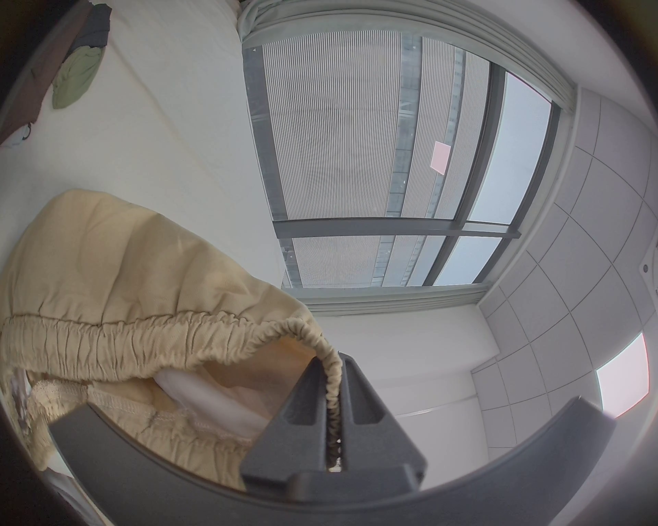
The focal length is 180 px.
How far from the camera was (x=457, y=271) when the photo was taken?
1.796m

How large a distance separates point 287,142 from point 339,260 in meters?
1.051

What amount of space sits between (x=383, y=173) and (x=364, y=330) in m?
1.613

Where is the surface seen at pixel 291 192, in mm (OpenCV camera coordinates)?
(-276, -531, 1266)

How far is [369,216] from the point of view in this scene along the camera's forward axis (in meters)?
1.427

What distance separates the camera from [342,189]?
4.127 feet

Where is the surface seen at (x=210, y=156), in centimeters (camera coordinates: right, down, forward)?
(-43.2, -39.3, 51.9)

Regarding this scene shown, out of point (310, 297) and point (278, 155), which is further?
point (310, 297)

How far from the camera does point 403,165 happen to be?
110.7 centimetres

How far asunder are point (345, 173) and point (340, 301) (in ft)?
4.038

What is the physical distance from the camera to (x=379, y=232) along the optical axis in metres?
1.393

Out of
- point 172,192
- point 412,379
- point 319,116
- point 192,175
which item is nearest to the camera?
point 172,192

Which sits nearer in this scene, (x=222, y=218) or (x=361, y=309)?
(x=222, y=218)

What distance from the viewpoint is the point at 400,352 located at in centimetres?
174.6

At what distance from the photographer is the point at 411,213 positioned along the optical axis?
1397mm

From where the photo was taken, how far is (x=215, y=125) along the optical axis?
1.655 ft

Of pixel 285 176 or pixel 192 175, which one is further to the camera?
pixel 285 176

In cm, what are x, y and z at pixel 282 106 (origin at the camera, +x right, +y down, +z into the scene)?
(-27.5, -94.3, 83.3)

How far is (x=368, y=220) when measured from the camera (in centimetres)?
141.8

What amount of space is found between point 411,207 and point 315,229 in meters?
0.818

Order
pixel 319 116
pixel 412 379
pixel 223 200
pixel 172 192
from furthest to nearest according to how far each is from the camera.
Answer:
pixel 412 379 → pixel 319 116 → pixel 223 200 → pixel 172 192

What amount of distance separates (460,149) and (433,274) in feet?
4.191

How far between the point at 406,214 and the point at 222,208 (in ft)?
4.417
